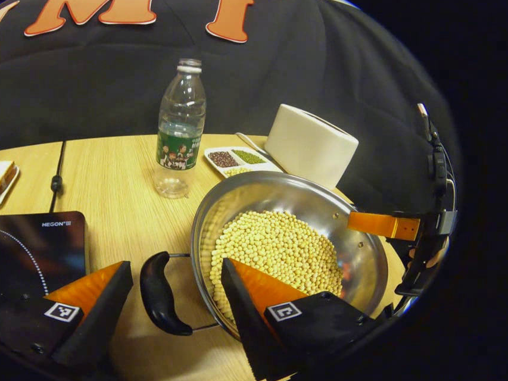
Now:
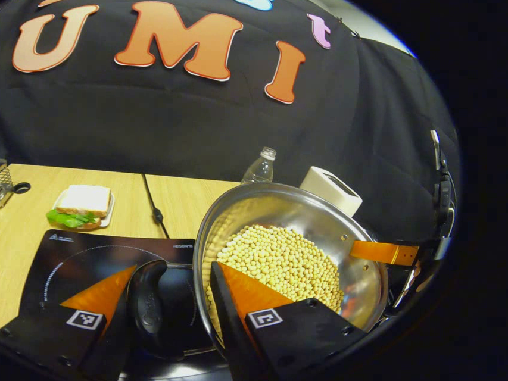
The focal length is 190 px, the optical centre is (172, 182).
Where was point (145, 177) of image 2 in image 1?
[66, 143]
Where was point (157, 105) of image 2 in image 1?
[73, 62]
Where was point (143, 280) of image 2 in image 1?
on the gripper
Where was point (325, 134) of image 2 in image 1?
[294, 79]
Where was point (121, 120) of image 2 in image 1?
[38, 88]
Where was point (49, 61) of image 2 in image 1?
out of view
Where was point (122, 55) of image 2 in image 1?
[32, 27]
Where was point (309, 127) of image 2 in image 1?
[273, 69]
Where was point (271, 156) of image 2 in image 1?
[194, 67]
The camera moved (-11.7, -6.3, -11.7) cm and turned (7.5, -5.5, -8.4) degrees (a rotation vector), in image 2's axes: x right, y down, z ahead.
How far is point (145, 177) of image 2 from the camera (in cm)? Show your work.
Match in image 1: (66, 143)
Lens distortion: too large to triangulate
Estimated depth: about 54.7 cm
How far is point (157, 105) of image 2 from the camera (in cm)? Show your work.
Match in image 1: (73, 62)
Lens distortion: too large to triangulate
Estimated depth: about 51.0 cm
